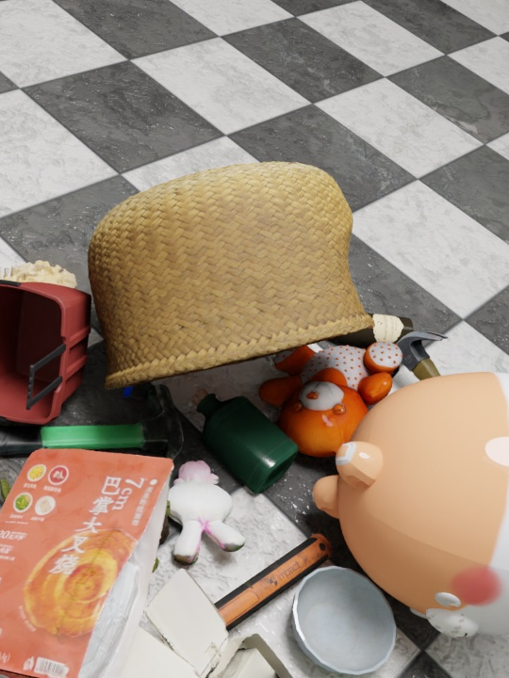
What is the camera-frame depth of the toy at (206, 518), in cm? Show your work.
Opposite edges: (189, 461), (189, 565)
Actual size across the view ≈ 11.1 cm
Size in the image = 565 - 461 = 104 px
Focal length ≈ 860 px
Depth = focal length × actual size / size in the image = 860 × 11.1 / 104 = 91.8 cm
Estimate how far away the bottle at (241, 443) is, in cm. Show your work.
Opposite edges: (201, 397), (281, 478)
Actual size across the view ≈ 12.9 cm
Size in the image = √((281 - 201)² + (478 - 397)²) = 114 px
Depth = focal length × actual size / size in the image = 860 × 12.9 / 114 = 97.3 cm
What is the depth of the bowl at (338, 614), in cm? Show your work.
Opposite edges: (344, 567), (344, 675)
Actual size across the view ≈ 10.7 cm
Size in the image = 675 - 567 = 108 px
Depth = focal length × actual size / size in the image = 860 × 10.7 / 108 = 85.2 cm
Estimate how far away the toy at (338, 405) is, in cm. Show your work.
Opposite edges: (259, 388), (391, 388)
Actual size across the view ≈ 15.9 cm
Size in the image = 391 - 259 = 132 px
Depth = focal length × actual size / size in the image = 860 × 15.9 / 132 = 103.6 cm
